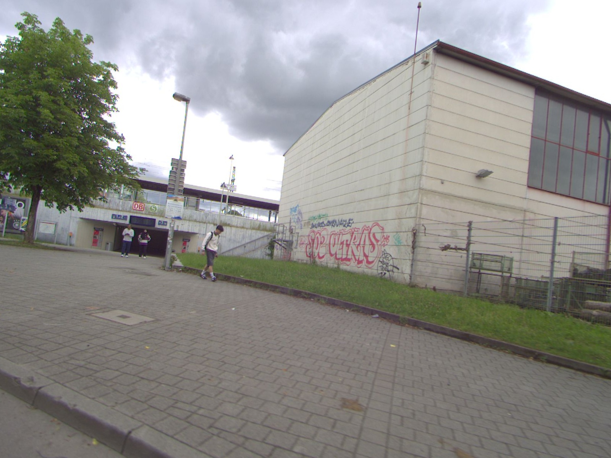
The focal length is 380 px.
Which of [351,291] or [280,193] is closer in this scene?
[351,291]

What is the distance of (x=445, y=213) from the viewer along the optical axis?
14189 millimetres

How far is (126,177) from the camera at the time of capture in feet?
62.8

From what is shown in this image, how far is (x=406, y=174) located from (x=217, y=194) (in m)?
38.3

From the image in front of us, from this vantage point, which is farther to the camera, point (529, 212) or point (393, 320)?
point (529, 212)

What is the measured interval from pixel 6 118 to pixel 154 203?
68.3ft

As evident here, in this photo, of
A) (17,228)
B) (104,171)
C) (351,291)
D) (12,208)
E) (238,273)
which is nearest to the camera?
(351,291)

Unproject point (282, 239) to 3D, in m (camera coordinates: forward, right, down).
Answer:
(29.25, -1.82, 0.79)

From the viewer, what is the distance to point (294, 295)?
956 centimetres

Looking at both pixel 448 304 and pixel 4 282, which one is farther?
pixel 448 304

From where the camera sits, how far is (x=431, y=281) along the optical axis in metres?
13.9

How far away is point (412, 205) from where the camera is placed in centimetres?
1417

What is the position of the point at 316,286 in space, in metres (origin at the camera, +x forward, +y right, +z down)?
(9.84, 0.28, 1.45)

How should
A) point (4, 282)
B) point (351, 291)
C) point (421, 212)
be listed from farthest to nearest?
1. point (421, 212)
2. point (351, 291)
3. point (4, 282)

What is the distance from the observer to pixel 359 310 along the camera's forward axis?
8210mm

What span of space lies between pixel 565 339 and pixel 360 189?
1241cm

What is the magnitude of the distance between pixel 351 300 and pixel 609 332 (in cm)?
488

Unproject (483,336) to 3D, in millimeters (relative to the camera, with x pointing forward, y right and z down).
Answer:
(6533, 3066, 1782)

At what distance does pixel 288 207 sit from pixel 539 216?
55.7ft

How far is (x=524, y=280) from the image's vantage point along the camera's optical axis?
1344 cm

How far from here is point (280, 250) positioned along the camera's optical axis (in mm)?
29240

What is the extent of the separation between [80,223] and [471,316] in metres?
33.3

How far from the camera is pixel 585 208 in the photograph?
55.1 feet
